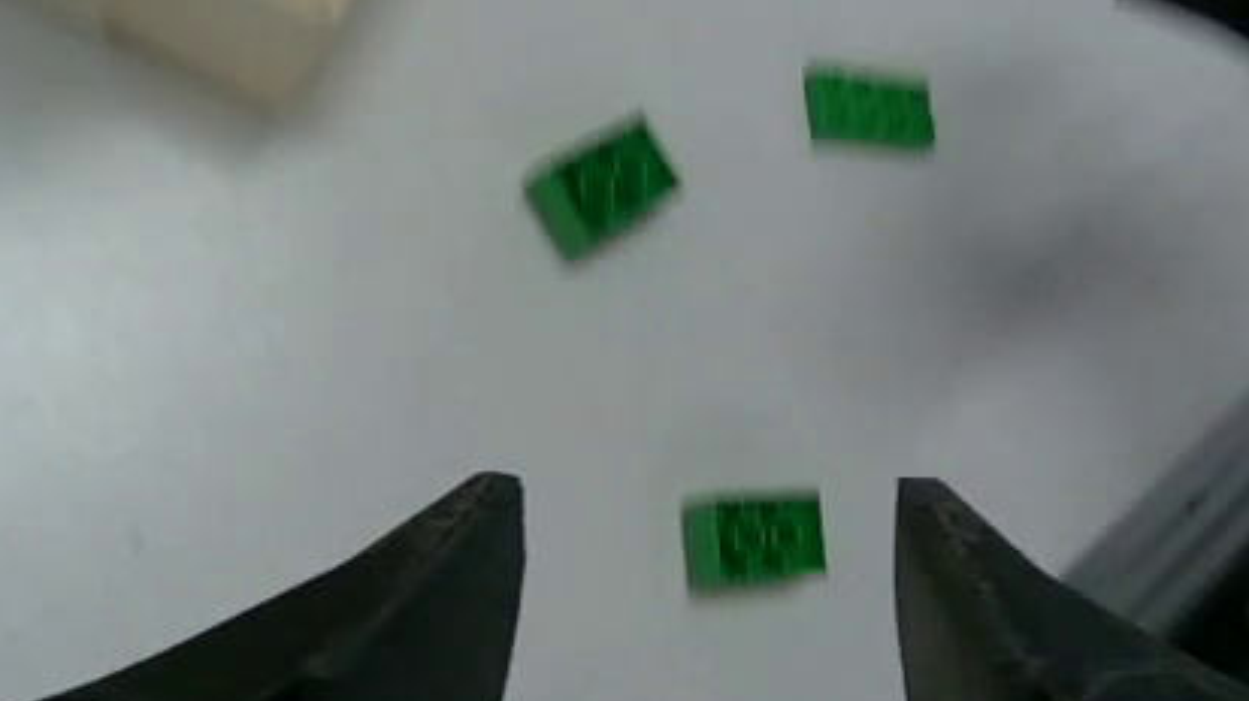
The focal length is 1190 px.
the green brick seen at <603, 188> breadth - 3.3 cm
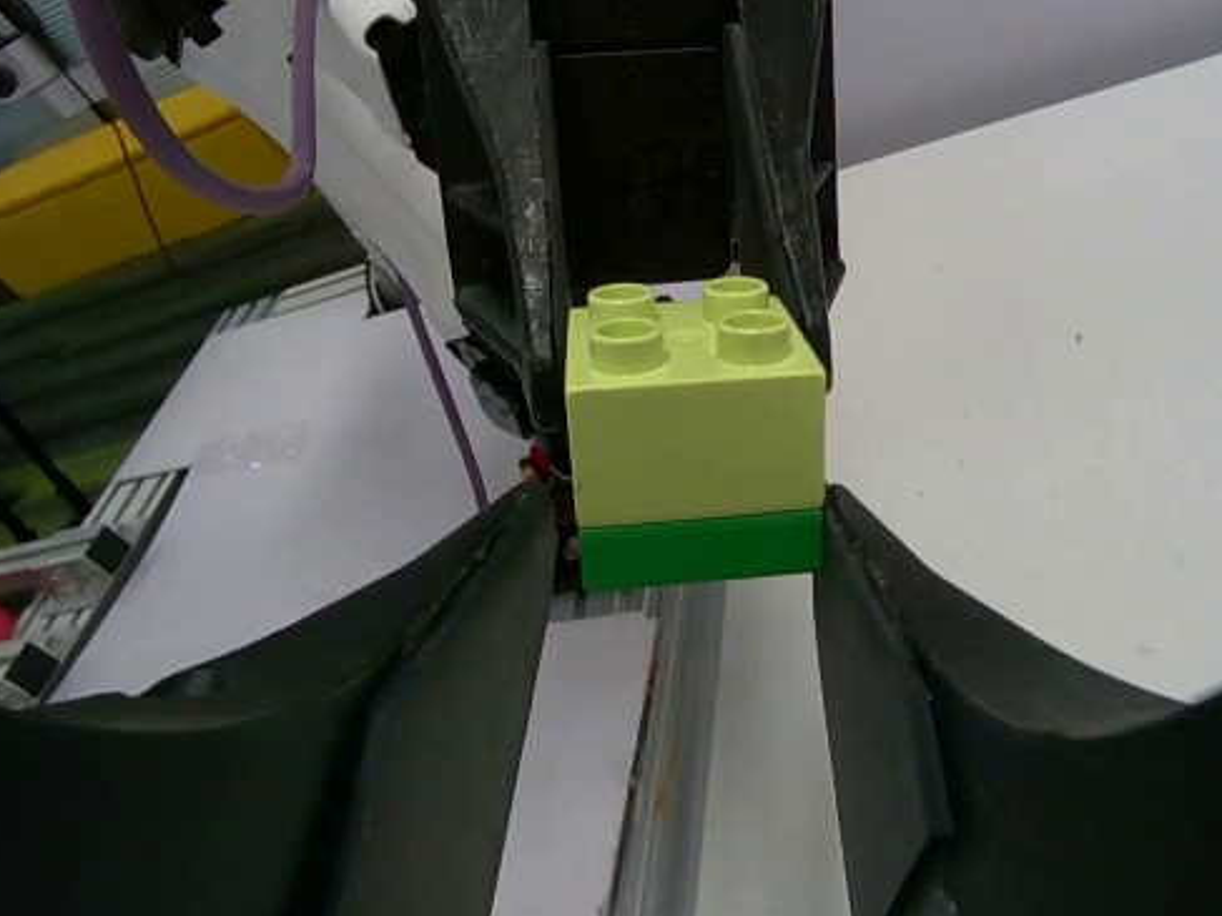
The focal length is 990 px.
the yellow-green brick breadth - 3.1 cm
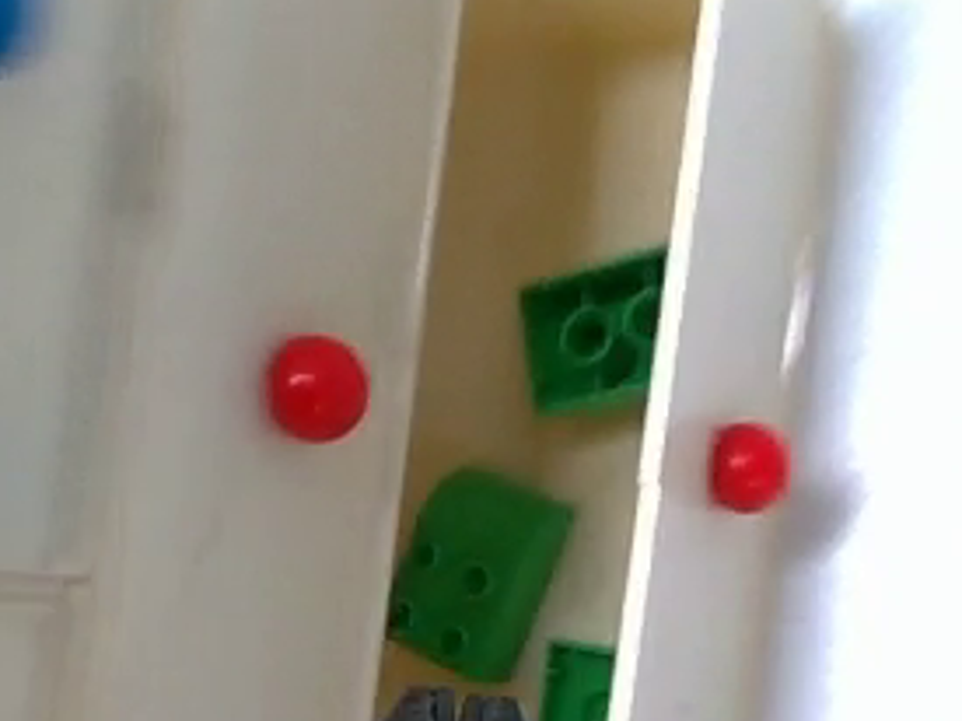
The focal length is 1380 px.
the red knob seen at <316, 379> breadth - 1.7 cm
